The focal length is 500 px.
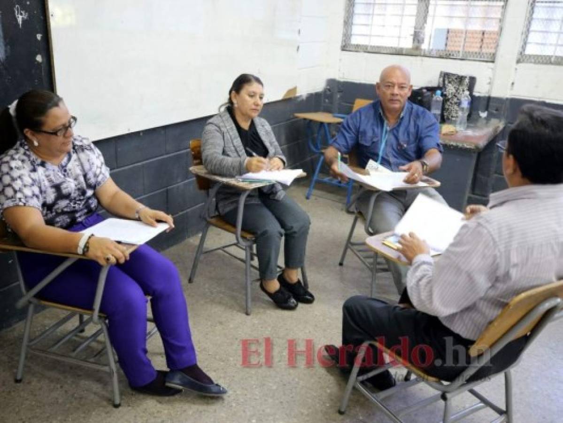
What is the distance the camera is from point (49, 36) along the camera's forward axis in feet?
6.84

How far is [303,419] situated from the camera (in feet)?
6.05

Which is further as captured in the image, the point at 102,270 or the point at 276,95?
the point at 276,95

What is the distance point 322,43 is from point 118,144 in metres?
2.57

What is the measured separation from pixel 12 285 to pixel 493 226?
2.02m

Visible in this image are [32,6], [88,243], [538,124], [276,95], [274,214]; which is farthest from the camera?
[276,95]

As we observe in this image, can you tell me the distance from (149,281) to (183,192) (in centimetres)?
138

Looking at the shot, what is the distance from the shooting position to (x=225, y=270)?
2.94 metres

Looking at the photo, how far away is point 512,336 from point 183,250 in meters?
2.20

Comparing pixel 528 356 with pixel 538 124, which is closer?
pixel 538 124

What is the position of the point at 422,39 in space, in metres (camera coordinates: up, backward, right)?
(1.47, -4.23, 1.20)

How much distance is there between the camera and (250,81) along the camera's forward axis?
8.25 feet

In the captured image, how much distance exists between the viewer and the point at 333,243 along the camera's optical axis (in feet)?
11.2

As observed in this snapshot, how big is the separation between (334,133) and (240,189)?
2.22 metres

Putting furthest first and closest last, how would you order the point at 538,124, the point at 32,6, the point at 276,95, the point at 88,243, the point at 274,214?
the point at 276,95, the point at 274,214, the point at 32,6, the point at 88,243, the point at 538,124

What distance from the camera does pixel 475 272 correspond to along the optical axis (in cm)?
129

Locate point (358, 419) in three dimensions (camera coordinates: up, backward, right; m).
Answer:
(-0.77, -1.86, 0.29)

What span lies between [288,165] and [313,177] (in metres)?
0.26

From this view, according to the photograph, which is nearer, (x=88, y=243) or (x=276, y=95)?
(x=88, y=243)

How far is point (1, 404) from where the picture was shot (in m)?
1.81

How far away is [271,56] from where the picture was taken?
12.1 feet

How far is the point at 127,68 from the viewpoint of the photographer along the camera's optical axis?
2.49m

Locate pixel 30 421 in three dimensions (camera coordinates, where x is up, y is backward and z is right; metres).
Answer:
(-0.74, -1.74, -0.88)
